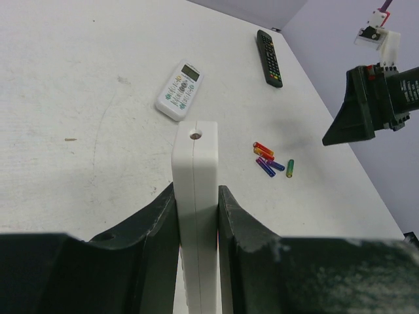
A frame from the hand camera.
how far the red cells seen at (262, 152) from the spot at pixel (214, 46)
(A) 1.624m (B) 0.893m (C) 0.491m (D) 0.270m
(D)
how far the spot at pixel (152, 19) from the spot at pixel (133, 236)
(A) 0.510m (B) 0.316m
(A)
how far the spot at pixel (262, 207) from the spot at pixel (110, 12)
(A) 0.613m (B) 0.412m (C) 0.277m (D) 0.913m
(B)
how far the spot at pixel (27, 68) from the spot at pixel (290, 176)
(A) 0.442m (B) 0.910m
(A)
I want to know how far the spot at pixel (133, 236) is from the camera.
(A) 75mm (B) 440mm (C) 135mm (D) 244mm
(A)
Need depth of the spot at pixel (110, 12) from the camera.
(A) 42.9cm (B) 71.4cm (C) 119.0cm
(A)
